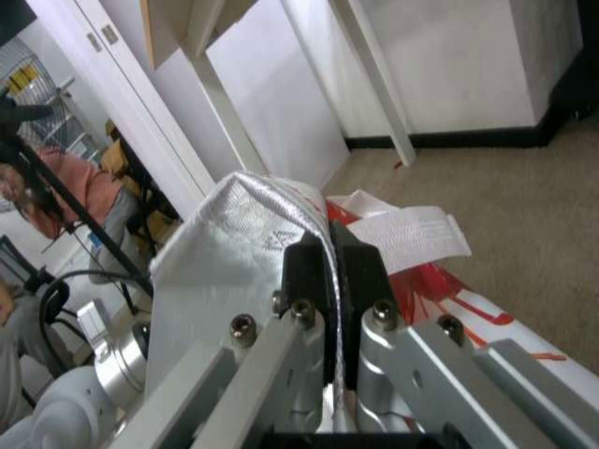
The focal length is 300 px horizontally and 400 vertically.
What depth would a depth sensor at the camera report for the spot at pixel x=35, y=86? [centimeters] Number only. 311.4
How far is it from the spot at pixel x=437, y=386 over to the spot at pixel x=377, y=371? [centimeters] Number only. 2.2
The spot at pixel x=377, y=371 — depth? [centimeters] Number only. 9.0
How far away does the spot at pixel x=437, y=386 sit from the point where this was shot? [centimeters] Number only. 7.1
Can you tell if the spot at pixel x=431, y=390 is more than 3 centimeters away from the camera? yep
